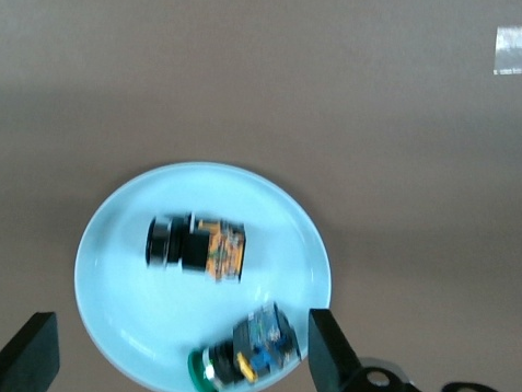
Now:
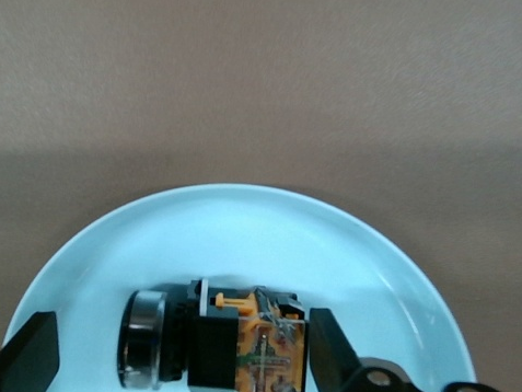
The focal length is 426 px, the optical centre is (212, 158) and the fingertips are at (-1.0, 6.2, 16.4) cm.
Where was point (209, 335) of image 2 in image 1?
[194, 241]
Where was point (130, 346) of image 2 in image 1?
[153, 244]
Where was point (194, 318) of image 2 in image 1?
[186, 233]
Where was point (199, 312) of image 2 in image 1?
[189, 231]
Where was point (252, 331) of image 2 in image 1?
[216, 240]
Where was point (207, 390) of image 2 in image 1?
[191, 268]
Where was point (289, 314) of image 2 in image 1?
[237, 233]
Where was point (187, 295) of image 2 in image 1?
[183, 221]
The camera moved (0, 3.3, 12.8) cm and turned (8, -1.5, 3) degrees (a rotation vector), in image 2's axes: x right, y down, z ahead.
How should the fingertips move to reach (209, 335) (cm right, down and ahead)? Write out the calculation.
In image 1: (194, 241)
Lens distortion: small
With the camera's turn undone = (194, 241) rotated by (-8, 1.5, -3) degrees = (211, 305)
Disparity in y = 305 - 335 = -30 px
Pixels from centre = 305 - 158 = 147 px
Depth = (focal length * move down - pixels from centre * move ahead) / disparity = (426 * 3.3 - 147 * 12.8) / (-30) = (1405.8 - 1881.6) / (-30) = -475.8 / (-30) = 15.9 cm
Right of the camera = (x - centre x) * depth / focal length = (209 - 212) * 15.9 / 426 = -0.1 cm
Down from the camera = (y - centre y) * depth / focal length = (335 - 158) * 15.9 / 426 = 6.6 cm
From the fingertips = (right, down, depth) - fingertips = (-0.1, 6.6, 15.9) - (-1.0, 6.2, 16.4) = (0.9, 0.4, -0.5) cm
Between the fingers? yes
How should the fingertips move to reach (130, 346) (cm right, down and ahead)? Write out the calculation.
In image 1: (153, 244)
Lens distortion: small
With the camera's turn undone = (153, 244) rotated by (-8, 1.5, -3) degrees = (169, 311)
Disparity in x = 169 - 130 = 39 px
Pixels from centre = 169 - 212 = -43 px
Depth = (focal length * move right - pixels from centre * move ahead) / disparity = (426 * 0 - (-43) * 12.8) / 39 = (0 - (-550.4)) / 39 = 550.4 / 39 = 14.1 cm
Right of the camera = (x - centre x) * depth / focal length = (130 - 212) * 14.1 / 426 = -2.7 cm
Down from the camera = (y - centre y) * depth / focal length = (346 - 158) * 14.1 / 426 = 6.2 cm
From the fingertips = (right, down, depth) - fingertips = (-2.7, 6.2, 14.1) - (-1.0, 6.2, 16.4) = (-1.7, 0.0, -2.3) cm
Between the fingers? yes
